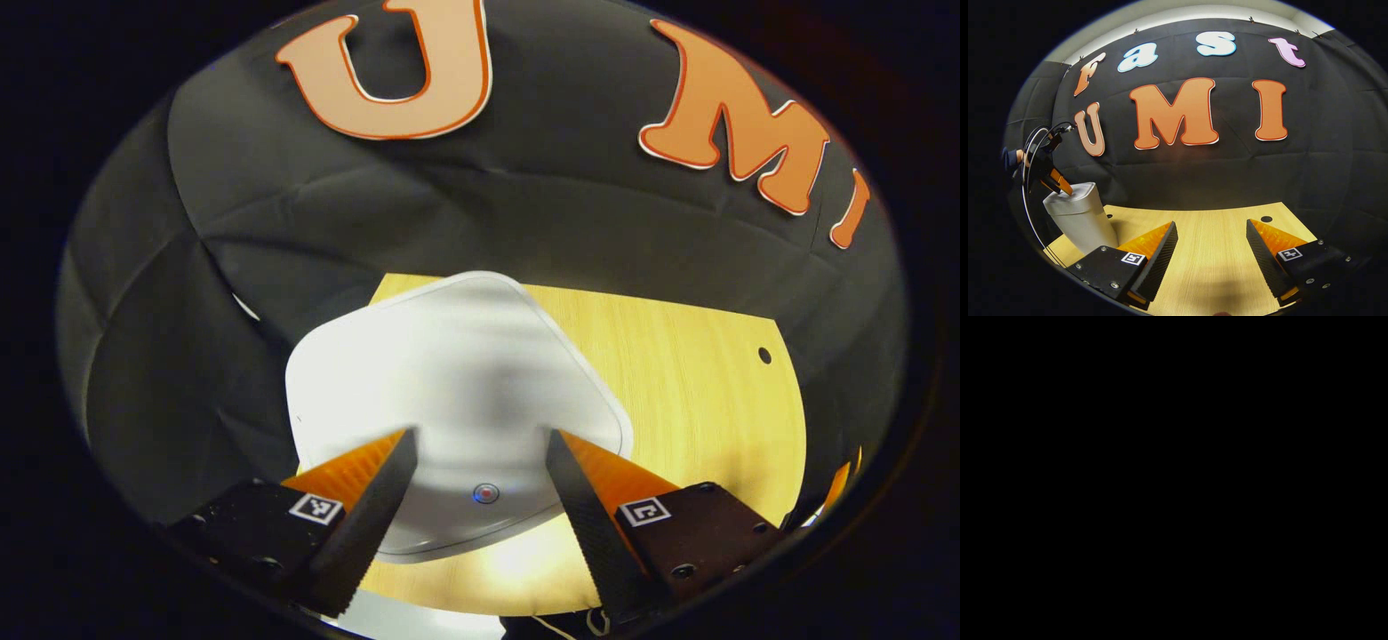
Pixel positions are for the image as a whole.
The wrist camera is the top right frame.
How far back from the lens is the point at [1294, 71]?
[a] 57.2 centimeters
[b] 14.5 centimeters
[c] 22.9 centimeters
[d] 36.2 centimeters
[d] 36.2 centimeters

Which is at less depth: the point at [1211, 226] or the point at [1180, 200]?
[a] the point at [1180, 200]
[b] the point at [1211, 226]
[b] the point at [1211, 226]

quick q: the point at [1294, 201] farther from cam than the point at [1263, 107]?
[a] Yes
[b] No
[a] Yes

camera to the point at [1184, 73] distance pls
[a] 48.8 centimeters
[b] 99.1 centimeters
[a] 48.8 centimeters

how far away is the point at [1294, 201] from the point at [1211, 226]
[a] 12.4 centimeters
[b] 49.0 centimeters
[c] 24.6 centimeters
[b] 49.0 centimeters

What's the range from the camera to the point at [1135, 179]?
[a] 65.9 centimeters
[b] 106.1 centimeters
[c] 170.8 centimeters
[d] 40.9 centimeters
[a] 65.9 centimeters

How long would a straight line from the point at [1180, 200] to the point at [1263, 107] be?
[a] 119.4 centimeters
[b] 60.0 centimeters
[b] 60.0 centimeters

